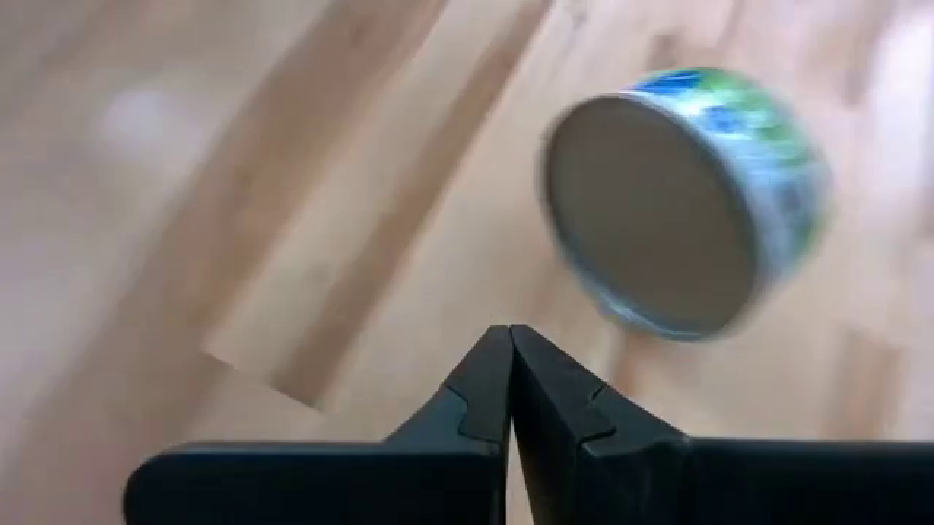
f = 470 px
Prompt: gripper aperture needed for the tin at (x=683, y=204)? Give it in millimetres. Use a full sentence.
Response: The breadth of the tin at (x=683, y=204) is about 82 mm.

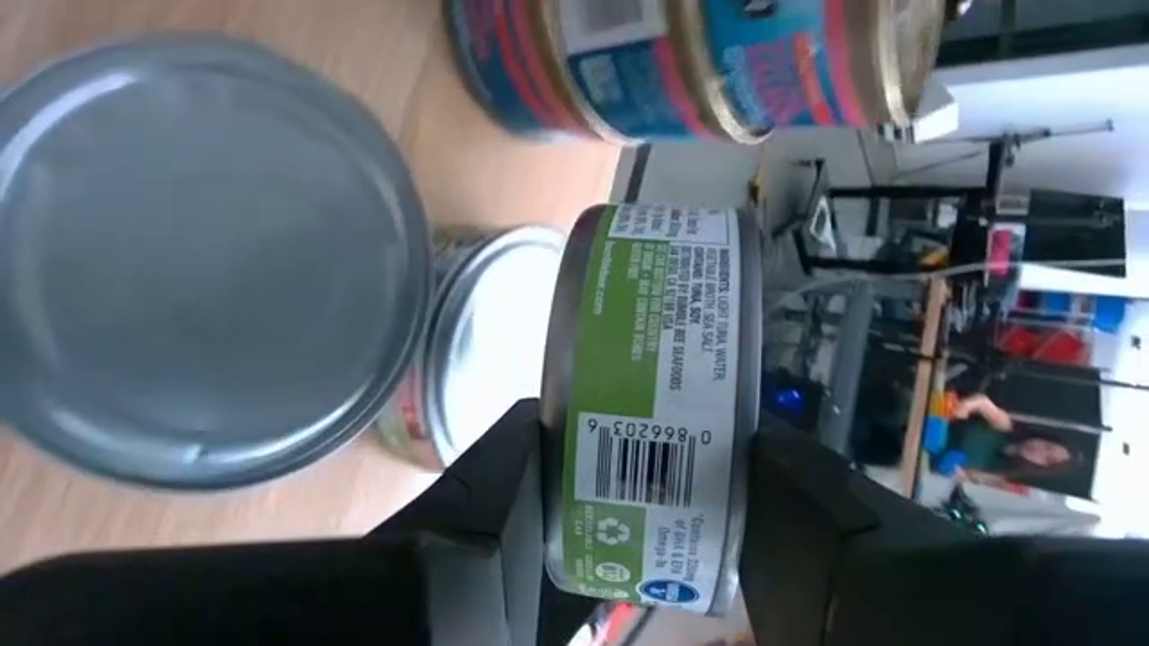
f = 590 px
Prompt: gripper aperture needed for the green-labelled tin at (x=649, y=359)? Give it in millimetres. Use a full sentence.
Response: The breadth of the green-labelled tin at (x=649, y=359) is about 32 mm.

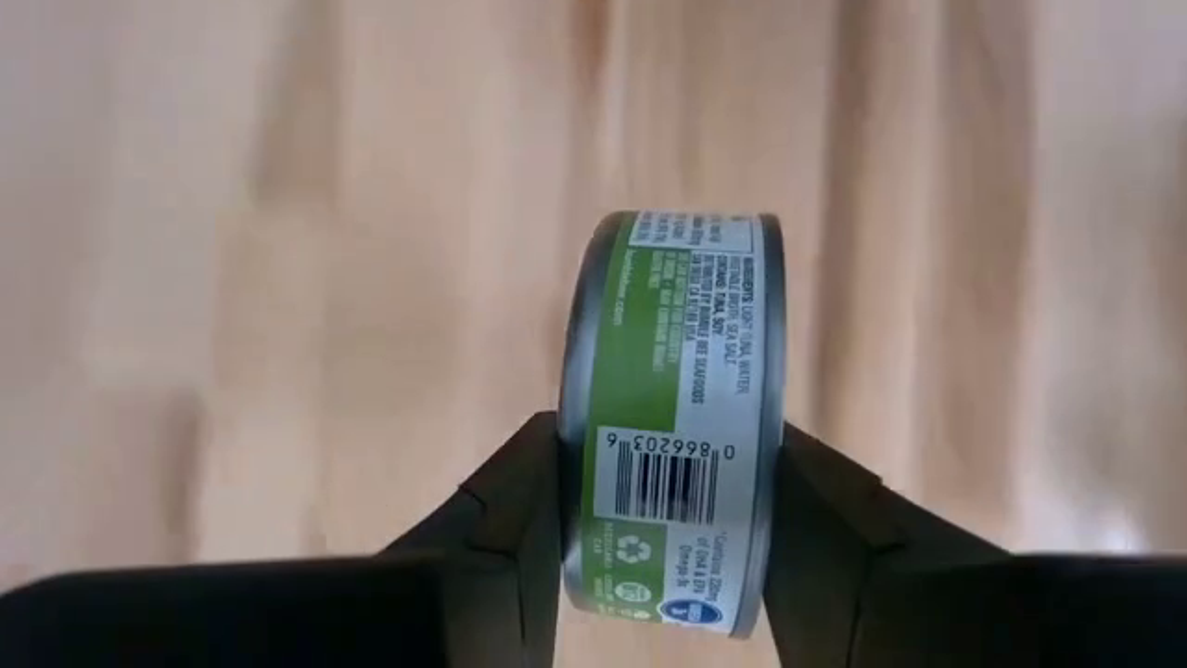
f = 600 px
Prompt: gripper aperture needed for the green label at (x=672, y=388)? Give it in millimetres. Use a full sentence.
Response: The breadth of the green label at (x=672, y=388) is about 25 mm.

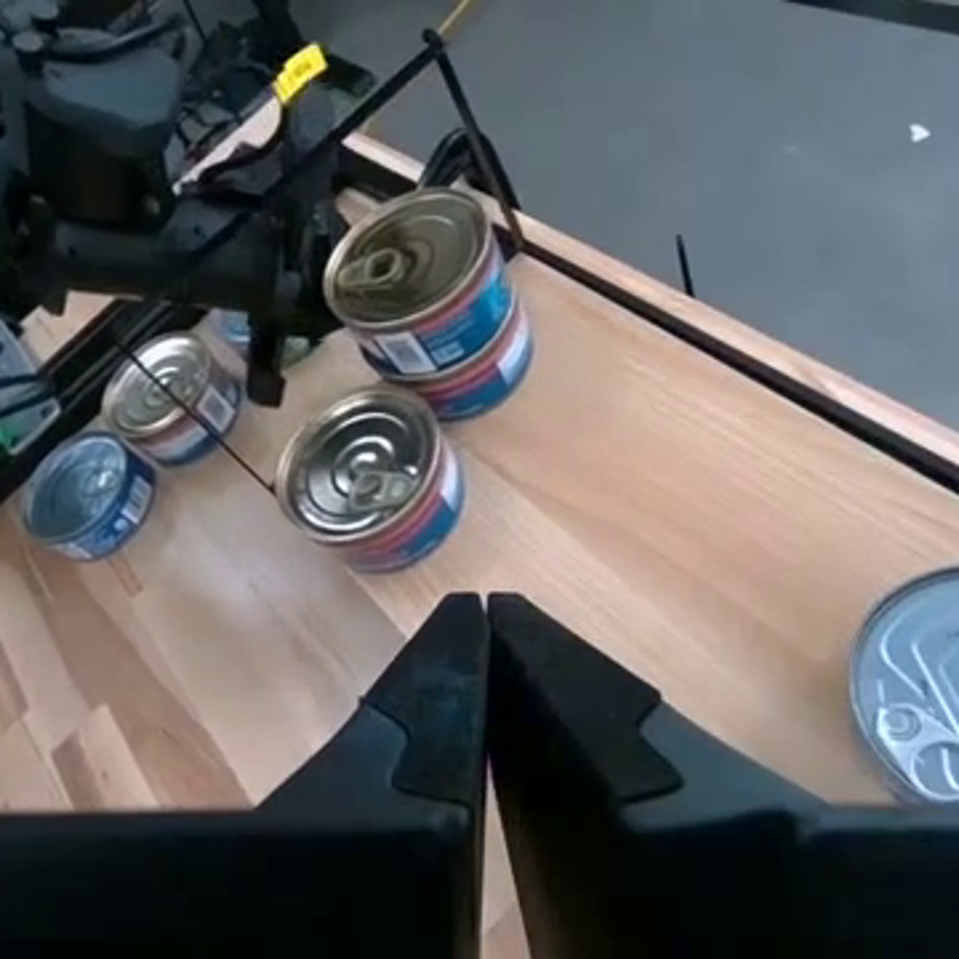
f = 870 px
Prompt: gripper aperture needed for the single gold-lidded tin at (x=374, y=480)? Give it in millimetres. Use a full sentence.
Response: The breadth of the single gold-lidded tin at (x=374, y=480) is about 78 mm.

